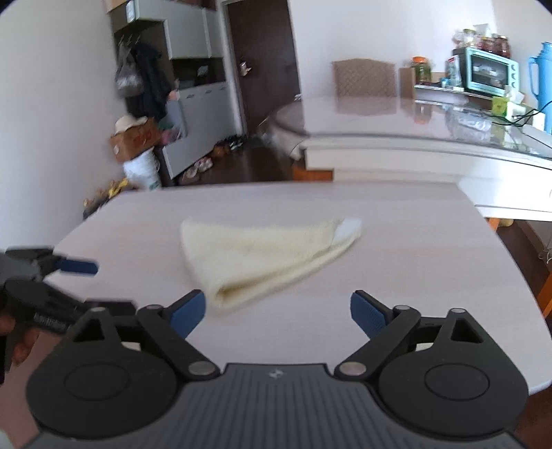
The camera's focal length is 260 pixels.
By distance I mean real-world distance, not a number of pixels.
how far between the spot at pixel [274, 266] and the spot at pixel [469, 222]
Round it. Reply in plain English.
The direct distance between the spot at pixel [274, 266] and the spot at pixel [469, 222] works out to 11 inches.
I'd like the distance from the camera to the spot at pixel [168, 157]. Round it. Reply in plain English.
The estimated depth of the spot at pixel [168, 157] from the camera is 84 inches.
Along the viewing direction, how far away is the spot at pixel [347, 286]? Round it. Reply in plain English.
The estimated depth of the spot at pixel [347, 286] from the camera is 10 inches.
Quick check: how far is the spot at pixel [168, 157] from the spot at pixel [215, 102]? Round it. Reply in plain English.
The real-world distance between the spot at pixel [168, 157] and the spot at pixel [215, 102] is approximately 45 inches.
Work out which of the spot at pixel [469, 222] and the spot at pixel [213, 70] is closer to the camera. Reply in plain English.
Weighing the spot at pixel [469, 222] against the spot at pixel [213, 70] for camera distance, the nearer is the spot at pixel [469, 222].
